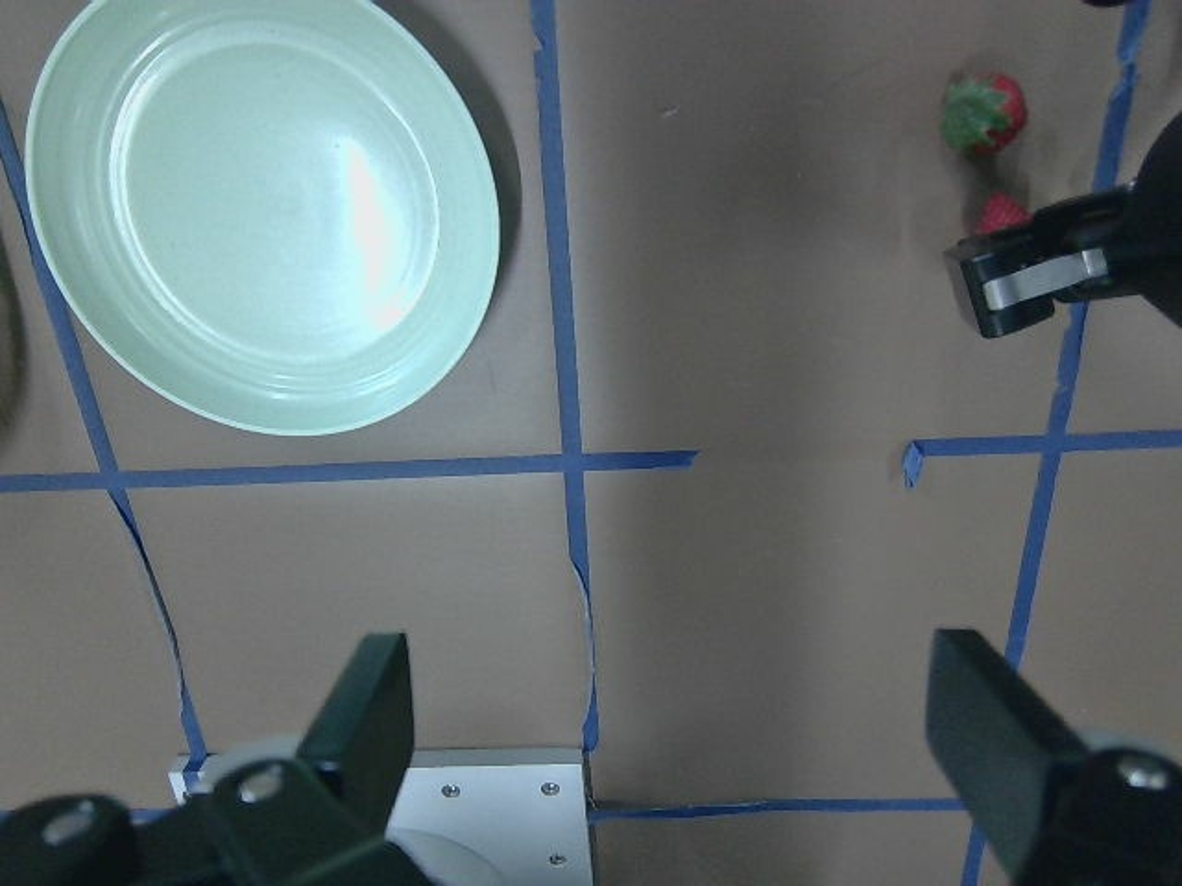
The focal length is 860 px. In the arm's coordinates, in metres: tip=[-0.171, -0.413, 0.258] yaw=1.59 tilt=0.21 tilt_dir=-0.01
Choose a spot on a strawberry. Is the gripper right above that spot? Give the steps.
Strawberry: at (983, 106)
Where the gripper would land: (645, 295)
Error right in the picture ~ 0.131 m
Error up in the picture ~ 0.081 m
Picture right, in the arm's axes = (cos(yaw), sin(yaw)) = (cos(1.59), sin(1.59)) = (-0.019, 1.000)
Picture up, in the arm's axes = (-sin(yaw), cos(yaw)) = (-1.000, -0.019)
Move = error right * picture right + error up * picture up = 0.131 * (-0.019, 1.000) + 0.081 * (-1.000, -0.019) = (-0.083, 0.129) m
New position = tip + move = (-0.171, -0.413) + (-0.083, 0.129) = (-0.254, -0.284) m
Distance to move = sqrt((-0.083)**2 + 0.129**2) = 0.153 m
Lined up (within 0.02 m)? 0.153 >= 0.02, so no
